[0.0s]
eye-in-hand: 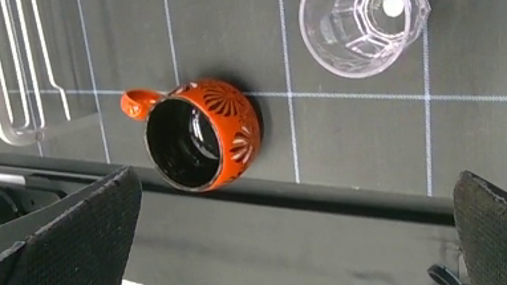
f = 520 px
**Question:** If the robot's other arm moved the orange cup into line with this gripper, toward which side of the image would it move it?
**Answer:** right

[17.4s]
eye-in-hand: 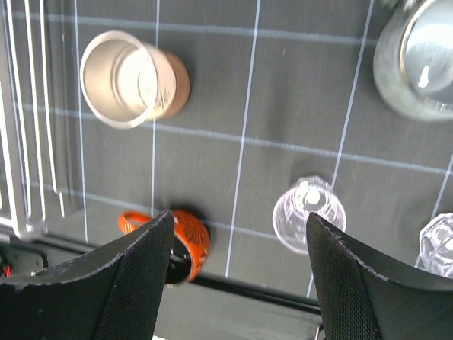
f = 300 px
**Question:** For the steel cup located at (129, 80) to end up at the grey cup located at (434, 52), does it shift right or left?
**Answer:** right

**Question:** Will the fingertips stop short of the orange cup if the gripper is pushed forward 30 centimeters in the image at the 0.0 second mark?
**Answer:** nope

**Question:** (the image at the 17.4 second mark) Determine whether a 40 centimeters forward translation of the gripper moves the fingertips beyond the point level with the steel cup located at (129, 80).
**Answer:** yep

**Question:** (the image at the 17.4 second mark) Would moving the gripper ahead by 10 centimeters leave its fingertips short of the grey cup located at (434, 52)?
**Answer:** yep

